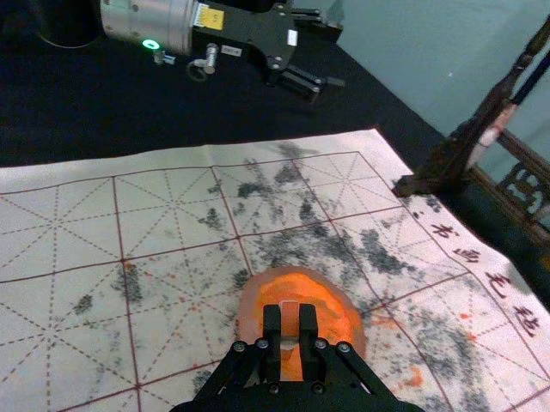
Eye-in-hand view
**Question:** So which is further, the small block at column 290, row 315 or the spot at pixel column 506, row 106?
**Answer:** The spot at pixel column 506, row 106

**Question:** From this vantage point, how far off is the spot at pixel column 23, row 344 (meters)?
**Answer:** Roughly 0.221 m

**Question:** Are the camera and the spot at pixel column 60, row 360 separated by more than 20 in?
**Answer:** No

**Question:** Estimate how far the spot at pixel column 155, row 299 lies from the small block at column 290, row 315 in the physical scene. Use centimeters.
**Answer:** Roughly 14.4 cm

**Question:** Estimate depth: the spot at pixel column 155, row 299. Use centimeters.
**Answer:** Roughly 25.7 cm

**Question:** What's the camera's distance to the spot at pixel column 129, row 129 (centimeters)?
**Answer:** Roughly 39.2 cm

